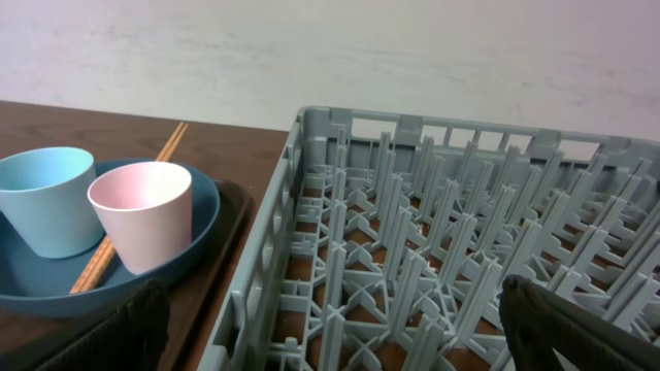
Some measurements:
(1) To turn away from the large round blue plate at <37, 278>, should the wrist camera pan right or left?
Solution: right
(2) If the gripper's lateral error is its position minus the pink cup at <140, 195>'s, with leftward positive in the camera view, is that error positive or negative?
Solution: negative
